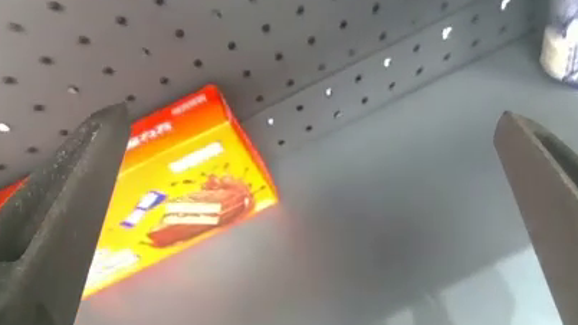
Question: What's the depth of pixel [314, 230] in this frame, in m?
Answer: 0.343 metres.

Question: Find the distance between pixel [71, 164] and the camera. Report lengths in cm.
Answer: 9.7 centimetres.

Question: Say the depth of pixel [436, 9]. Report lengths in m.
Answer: 0.339 metres.

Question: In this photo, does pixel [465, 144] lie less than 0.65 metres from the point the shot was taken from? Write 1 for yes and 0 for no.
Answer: 1

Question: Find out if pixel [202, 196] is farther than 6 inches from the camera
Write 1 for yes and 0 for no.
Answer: 1

